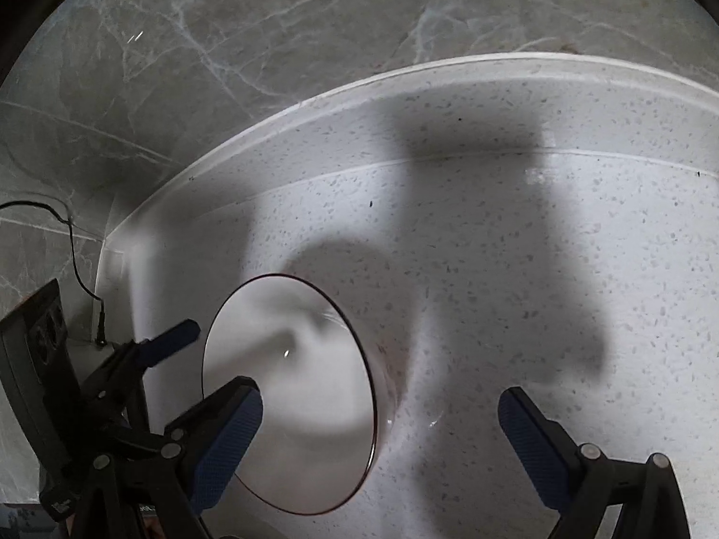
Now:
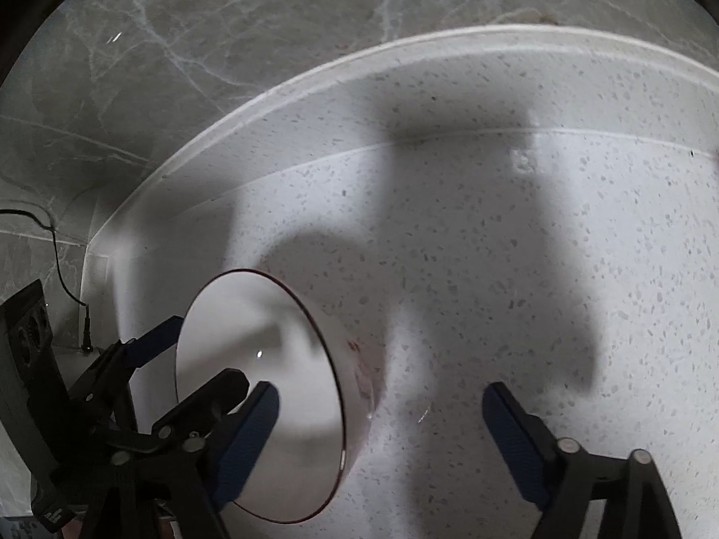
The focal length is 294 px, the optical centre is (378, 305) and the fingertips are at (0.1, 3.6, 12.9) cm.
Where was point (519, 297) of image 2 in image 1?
[533, 309]
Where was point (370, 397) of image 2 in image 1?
[394, 398]
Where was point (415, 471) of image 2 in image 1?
[430, 469]
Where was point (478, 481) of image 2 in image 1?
[489, 479]
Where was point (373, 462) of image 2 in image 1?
[390, 460]
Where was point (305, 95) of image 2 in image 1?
[338, 110]
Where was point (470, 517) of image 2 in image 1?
[480, 515]
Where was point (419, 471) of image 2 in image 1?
[434, 470]
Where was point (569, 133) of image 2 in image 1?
[583, 154]
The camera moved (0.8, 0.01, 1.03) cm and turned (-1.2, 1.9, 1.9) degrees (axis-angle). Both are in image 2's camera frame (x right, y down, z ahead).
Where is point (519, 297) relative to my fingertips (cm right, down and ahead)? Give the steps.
In image 1: (533, 309)
Lens distortion: too large to triangulate
Depth by eye ≈ 13.1 cm
Right of the camera ≈ 6.8 cm
Down from the camera ≈ -0.4 cm
Offset = (right, down, depth) − fingertips = (6.8, -0.4, 13.1) − (0.1, 3.6, 12.9) = (6.7, -4.0, 0.2) cm
Between the fingers? no
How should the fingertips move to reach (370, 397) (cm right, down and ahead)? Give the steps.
In image 1: (394, 398)
Lens distortion: too large to triangulate
Depth by eye ≈ 13.9 cm
Right of the camera ≈ -0.4 cm
Down from the camera ≈ 4.5 cm
Offset = (right, down, depth) − fingertips = (-0.4, 4.5, 13.9) − (0.1, 3.6, 12.9) = (-0.5, 0.9, 1.0) cm
Between the fingers? maybe
